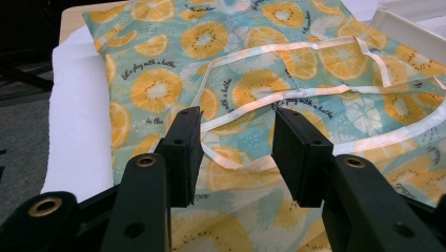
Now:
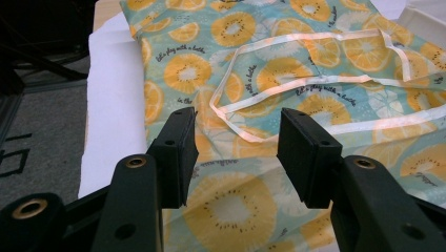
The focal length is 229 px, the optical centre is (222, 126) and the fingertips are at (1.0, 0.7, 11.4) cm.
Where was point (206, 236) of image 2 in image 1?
out of view
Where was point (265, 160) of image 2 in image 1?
[239, 193]
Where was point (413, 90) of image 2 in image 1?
[391, 95]
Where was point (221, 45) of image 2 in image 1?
[192, 58]
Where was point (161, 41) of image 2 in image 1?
[127, 57]
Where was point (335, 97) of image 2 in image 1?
[311, 110]
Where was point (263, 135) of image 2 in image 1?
[239, 157]
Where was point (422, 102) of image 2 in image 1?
[400, 107]
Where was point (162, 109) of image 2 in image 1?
[130, 132]
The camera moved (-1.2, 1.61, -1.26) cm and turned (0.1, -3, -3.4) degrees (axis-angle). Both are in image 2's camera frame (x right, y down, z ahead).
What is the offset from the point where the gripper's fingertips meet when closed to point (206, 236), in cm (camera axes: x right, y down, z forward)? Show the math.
Match in image 1: out of view, so can't triangulate
Depth ≈ 12.4 cm
Right of the camera = (x − centre x) × depth ÷ focal length = (206 − 222) × 12.4 ÷ 229 = -0.9 cm
Down from the camera = (y − centre y) × depth ÷ focal length = (236 − 126) × 12.4 ÷ 229 = 6.0 cm
Offset = (right, down, depth) − fingertips = (-0.9, 6.0, 12.4) − (1.0, 0.7, 11.4) = (-1.9, 5.3, 1.0) cm
Between the fingers? no
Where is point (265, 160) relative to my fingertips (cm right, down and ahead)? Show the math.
Match in image 1: (239, 193)
Lens distortion: small
Corrected for the turn = (239, 193) rotated by (-0.1, 3, 3.4) degrees = (247, 195)
Parallax in y = 195 − 160 = 35 px
Pixels from centre = 195 − 126 = 69 px
Depth = (focal length × move down − pixels from centre × move ahead) ÷ parallax = (229 × 1.61 − 69 × (-1.26)) ÷ 35 = (368.69 − (-86.94)) ÷ 35 = 455.63 ÷ 35 = 13.0 cm
Right of the camera = (x − centre x) × depth ÷ focal length = (265 − 222) × 13.0 ÷ 229 = 2.4 cm
Down from the camera = (y − centre y) × depth ÷ focal length = (160 − 126) × 13.0 ÷ 229 = 1.9 cm
Offset = (right, down, depth) − fingertips = (2.4, 1.9, 13.0) − (1.0, 0.7, 11.4) = (1.4, 1.2, 1.6) cm
Between the fingers? maybe
